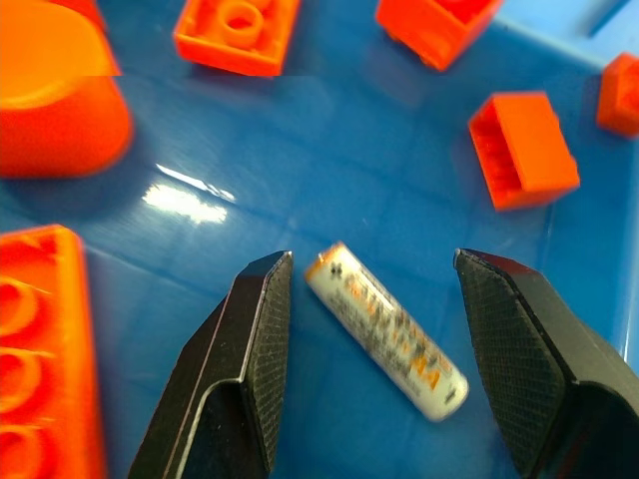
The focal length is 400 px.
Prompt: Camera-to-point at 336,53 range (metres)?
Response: 0.137 m

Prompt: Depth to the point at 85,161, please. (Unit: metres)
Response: 0.103 m

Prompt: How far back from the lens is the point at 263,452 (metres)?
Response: 0.067 m

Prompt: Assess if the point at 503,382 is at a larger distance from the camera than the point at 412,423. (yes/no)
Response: no

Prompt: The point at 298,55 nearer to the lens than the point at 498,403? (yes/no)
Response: no

